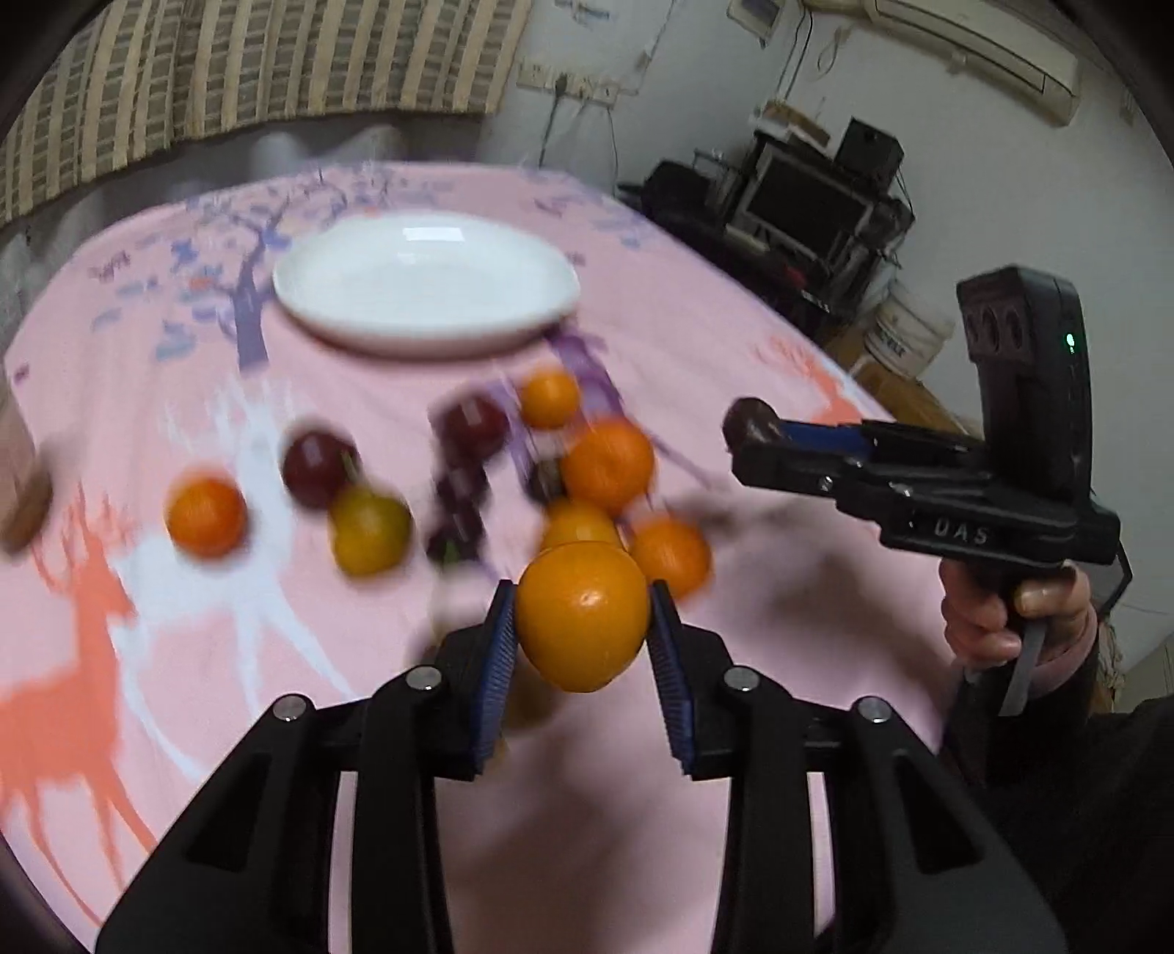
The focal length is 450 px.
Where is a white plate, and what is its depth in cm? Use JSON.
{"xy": [413, 282], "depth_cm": 34.2}
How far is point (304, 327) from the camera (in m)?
0.269
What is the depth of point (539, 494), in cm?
22.8
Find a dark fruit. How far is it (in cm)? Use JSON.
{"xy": [320, 465], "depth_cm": 17.9}
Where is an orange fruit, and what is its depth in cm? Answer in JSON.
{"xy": [580, 604], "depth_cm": 9.8}
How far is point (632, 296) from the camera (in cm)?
42.9
